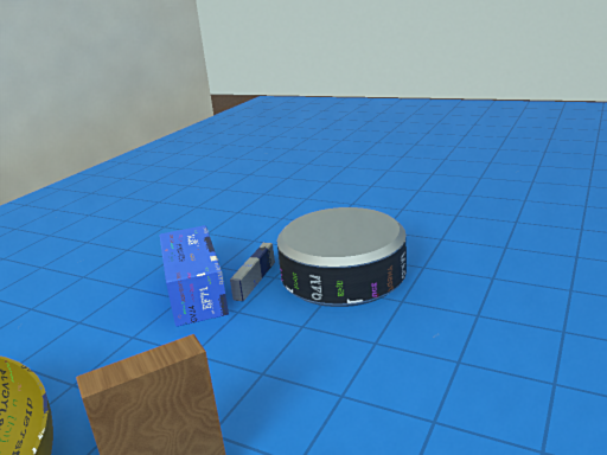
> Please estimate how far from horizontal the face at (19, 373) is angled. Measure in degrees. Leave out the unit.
85
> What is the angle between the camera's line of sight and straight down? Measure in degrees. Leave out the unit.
66
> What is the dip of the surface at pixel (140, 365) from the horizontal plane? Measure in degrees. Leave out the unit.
1
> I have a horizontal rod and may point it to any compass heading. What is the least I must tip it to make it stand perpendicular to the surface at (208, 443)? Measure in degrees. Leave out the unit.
0
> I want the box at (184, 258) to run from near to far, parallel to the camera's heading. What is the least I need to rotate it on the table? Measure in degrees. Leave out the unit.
14
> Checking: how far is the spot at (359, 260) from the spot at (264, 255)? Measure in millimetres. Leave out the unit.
83
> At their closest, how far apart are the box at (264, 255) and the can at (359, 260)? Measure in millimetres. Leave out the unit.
12
